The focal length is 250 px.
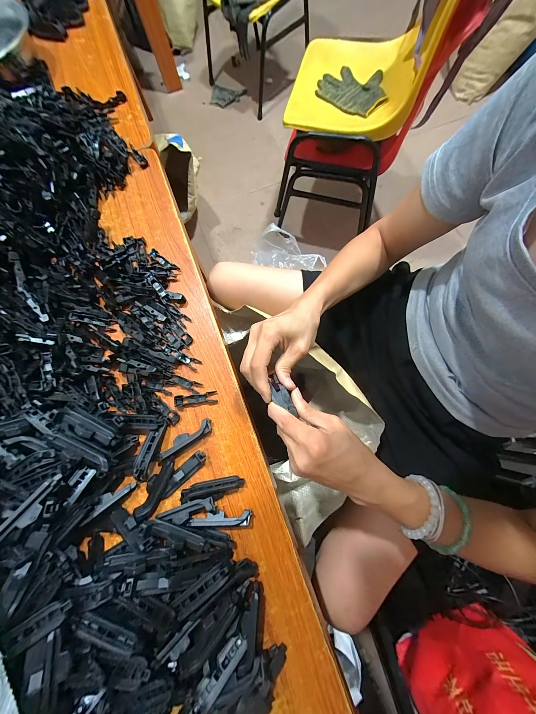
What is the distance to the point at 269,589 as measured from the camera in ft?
0.89

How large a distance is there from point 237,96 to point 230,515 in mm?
1930

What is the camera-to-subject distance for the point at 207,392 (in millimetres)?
315

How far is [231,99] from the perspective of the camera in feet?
4.39

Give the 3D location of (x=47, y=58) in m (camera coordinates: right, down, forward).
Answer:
(-0.421, -0.572, 0.469)

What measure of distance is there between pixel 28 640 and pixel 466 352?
1.651 feet

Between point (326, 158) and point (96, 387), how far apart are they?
93.2 centimetres

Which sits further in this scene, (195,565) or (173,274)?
(173,274)

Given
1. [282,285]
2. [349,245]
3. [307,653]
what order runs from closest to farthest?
[307,653]
[349,245]
[282,285]

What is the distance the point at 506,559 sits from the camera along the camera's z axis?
22.3 centimetres

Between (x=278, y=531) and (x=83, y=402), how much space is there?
0.28 meters

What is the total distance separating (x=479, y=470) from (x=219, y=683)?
410mm

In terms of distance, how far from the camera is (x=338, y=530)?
376 mm

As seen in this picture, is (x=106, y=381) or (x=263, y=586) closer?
(x=263, y=586)

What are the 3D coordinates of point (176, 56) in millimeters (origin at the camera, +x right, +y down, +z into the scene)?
(-521, -1711, 1396)

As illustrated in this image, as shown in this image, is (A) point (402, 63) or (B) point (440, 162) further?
(A) point (402, 63)

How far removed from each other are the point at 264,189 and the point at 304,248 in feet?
1.17

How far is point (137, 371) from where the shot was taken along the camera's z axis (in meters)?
0.31

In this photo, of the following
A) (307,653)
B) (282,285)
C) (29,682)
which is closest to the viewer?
(29,682)

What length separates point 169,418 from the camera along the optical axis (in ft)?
1.03

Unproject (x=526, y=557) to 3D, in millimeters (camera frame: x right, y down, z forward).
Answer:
(231, 180, 219)

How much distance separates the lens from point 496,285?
0.679ft

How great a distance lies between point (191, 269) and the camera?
1.187 feet
